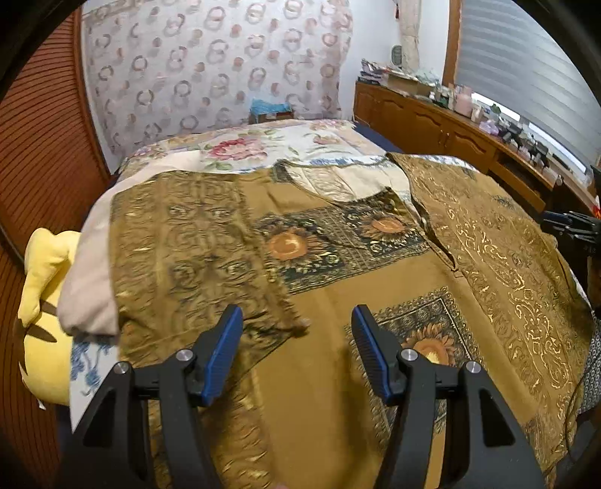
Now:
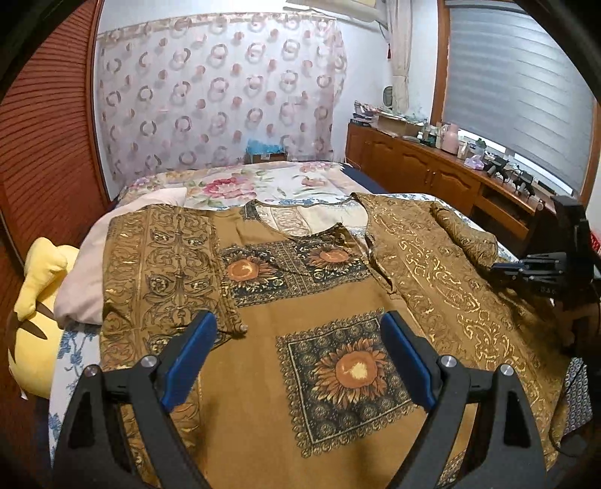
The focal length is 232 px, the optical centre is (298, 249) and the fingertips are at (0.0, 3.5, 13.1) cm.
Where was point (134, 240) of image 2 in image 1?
[146, 219]
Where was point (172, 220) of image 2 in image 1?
[189, 189]
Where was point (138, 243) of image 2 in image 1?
[151, 222]
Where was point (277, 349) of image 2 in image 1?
[347, 343]
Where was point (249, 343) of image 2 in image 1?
[315, 340]
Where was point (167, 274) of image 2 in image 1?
[194, 259]
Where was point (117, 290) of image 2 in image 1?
[132, 292]
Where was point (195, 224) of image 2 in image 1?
[218, 192]
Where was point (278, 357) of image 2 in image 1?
[351, 352]
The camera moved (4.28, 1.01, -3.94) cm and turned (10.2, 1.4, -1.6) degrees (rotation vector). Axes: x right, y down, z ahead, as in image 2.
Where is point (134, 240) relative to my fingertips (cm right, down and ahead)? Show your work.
Match in image 1: (146, 219)
Lens distortion: too large to triangulate
Depth by eye ≈ 20.9 cm
Right of the camera ≈ -18.0 cm
Down from the camera ≈ -1.0 cm
From the fingertips = (right, down, depth) - fingertips = (-18.0, -1.0, 20.9) - (0.0, 3.5, 13.1) = (-18.0, -4.5, 7.8) cm
Between the fingers? no
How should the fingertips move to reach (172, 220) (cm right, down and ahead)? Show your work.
Match in image 1: (189, 189)
Lens distortion: too large to triangulate
Depth by eye ≈ 26.0 cm
Right of the camera ≈ -15.9 cm
Down from the camera ≈ -3.7 cm
From the fingertips = (right, down, depth) - fingertips = (-15.9, -3.7, 26.0) - (0.0, 3.5, 13.1) = (-15.9, -7.2, 12.9) cm
Between the fingers? no
